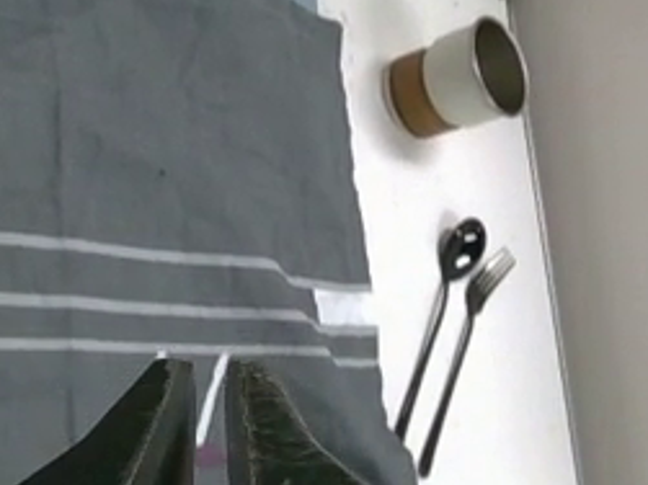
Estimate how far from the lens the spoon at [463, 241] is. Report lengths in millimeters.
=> approximately 795 millimeters
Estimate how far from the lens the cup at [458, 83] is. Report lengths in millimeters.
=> approximately 730 millimeters
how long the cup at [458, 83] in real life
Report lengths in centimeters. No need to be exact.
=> approximately 11 centimeters
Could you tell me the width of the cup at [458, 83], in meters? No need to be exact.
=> approximately 0.07 meters
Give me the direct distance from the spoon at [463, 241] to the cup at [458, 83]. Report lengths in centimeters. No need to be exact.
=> approximately 13 centimeters
